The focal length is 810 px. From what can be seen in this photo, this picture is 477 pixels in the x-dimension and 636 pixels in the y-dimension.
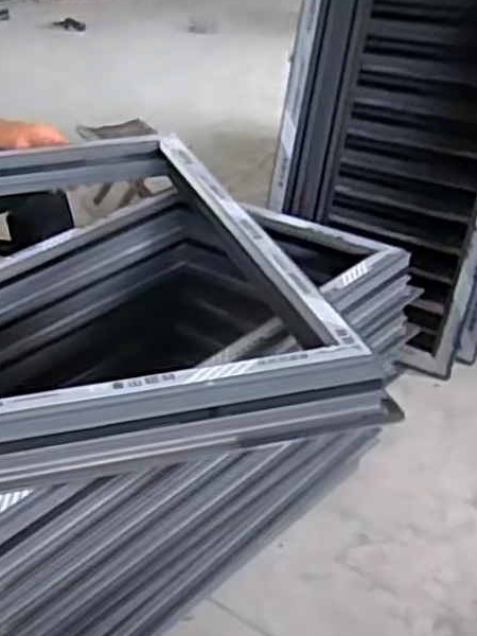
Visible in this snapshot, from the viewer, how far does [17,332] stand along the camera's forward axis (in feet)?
5.01

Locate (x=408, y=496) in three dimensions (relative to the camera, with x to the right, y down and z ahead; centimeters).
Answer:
(31.7, 34.3, 155.0)

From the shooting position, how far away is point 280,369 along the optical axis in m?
0.92

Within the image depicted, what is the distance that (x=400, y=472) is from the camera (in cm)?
160.8

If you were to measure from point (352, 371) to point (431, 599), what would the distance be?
1.947 ft

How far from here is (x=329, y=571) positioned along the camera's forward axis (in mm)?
1348

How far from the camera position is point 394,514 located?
150.0 centimetres

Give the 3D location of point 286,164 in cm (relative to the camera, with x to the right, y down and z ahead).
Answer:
(10.7, -36.0, 204.0)

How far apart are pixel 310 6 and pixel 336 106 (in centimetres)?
25.7

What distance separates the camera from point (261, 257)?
1150 millimetres

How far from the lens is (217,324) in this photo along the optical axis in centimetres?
169.8

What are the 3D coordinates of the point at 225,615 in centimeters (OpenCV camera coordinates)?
(-2.1, 47.0, 123.3)

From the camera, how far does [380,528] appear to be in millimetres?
1465

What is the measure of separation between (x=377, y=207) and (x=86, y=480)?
59.41 inches

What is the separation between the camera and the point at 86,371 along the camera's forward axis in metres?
1.67
